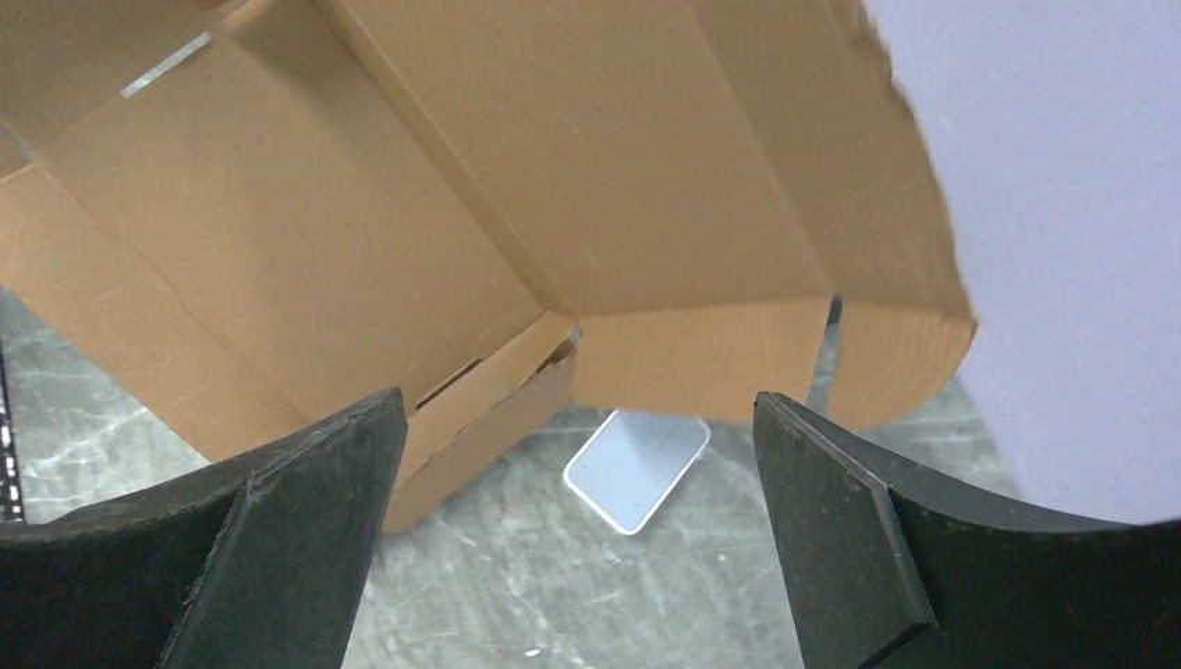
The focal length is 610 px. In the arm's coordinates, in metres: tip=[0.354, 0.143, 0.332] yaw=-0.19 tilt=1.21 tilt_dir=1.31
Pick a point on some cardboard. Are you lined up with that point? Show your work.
Cardboard: pixel (440, 184)
Where the gripper would land if lowered straight down: (522, 497)
Offset right in the picture ≈ -0.070 m
Offset up in the picture ≈ 0.204 m
Picture right, in the arm's axes = (cos(yaw), sin(yaw)) = (cos(-0.19), sin(-0.19)) = (0.982, -0.189)
Picture up, in the arm's axes = (-sin(yaw), cos(yaw)) = (0.189, 0.982)
Move = offset right * picture right + offset up * picture up = -0.070 * (0.982, -0.189) + 0.204 * (0.189, 0.982) = (-0.030, 0.214) m
New position = tip + move = (0.354, 0.143) + (-0.030, 0.214) = (0.324, 0.357) m
Distance to move = sqrt((-0.030)^2 + 0.214^2) = 0.216 m
Lined up (within 0.02 m)? 0.216 >= 0.02, so no
